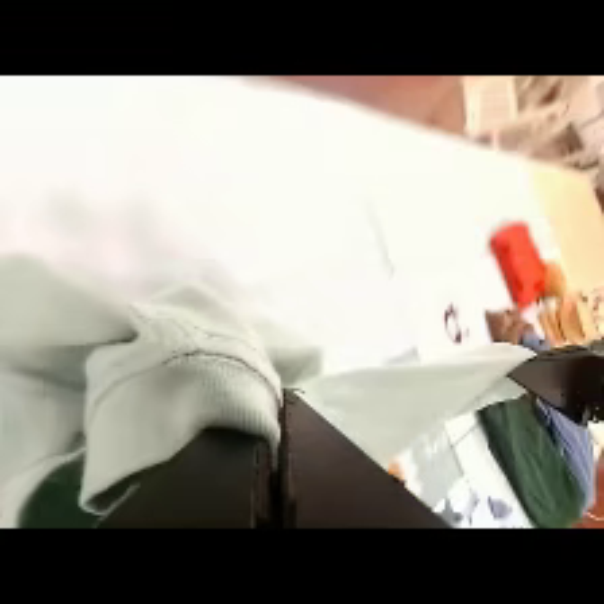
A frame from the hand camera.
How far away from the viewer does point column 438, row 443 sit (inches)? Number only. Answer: 37.2
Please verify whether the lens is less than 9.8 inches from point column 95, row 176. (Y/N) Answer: N
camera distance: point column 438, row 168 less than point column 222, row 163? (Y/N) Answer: N
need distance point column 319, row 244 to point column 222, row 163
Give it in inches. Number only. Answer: 7.3
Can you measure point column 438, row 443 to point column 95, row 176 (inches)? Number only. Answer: 24.6
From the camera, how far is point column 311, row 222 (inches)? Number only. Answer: 33.3
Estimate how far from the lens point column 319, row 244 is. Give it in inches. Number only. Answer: 33.4
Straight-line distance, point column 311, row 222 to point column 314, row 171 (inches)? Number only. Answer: 3.4
